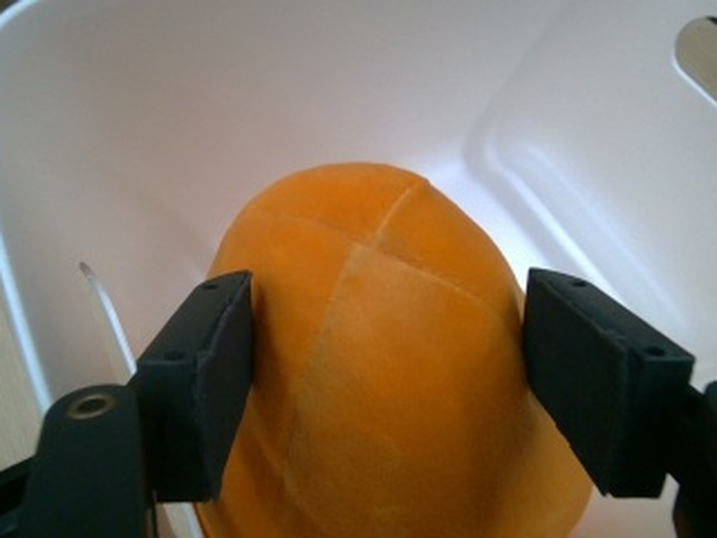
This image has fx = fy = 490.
Do you see a ball anywhere? Answer in JSON. -> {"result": true}
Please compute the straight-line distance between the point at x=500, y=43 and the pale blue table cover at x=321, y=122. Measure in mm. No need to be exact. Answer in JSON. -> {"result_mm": null}
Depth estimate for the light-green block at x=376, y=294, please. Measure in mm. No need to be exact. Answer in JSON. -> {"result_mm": null}
